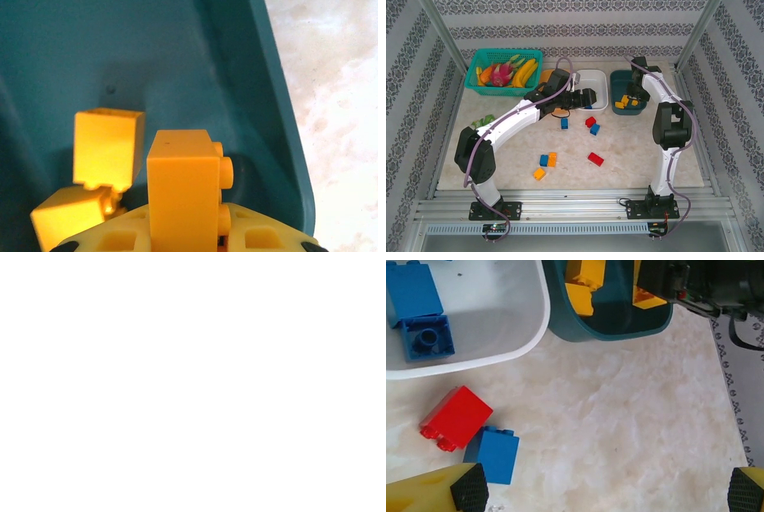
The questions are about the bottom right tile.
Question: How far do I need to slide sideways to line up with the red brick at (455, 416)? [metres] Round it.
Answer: 0.11 metres left.

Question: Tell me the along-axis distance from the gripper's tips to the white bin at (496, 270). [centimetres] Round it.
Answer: 25 centimetres.

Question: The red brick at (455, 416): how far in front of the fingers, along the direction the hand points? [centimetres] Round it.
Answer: 13 centimetres.

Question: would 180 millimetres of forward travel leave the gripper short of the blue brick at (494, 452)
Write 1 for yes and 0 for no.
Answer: 0

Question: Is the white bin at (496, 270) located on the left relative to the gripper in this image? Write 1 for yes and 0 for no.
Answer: 1

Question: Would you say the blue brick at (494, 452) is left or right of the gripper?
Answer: Left.

